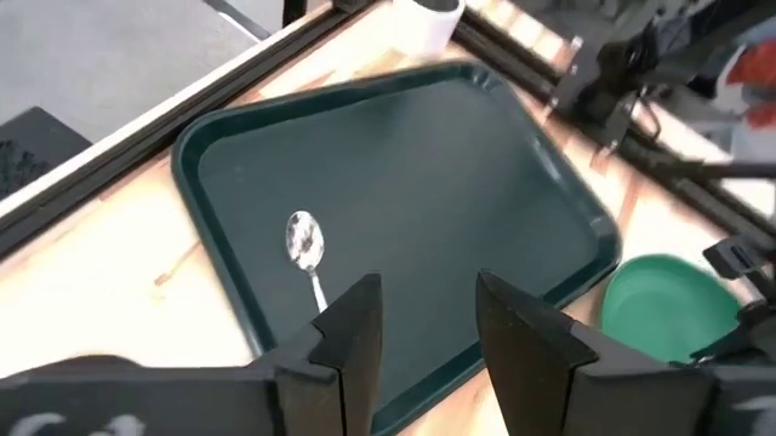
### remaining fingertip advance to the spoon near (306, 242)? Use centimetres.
Still 24.5cm.

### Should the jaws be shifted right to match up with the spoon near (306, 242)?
No.

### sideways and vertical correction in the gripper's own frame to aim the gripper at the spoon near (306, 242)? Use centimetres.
Go 9.2cm to the left and 8.9cm down.

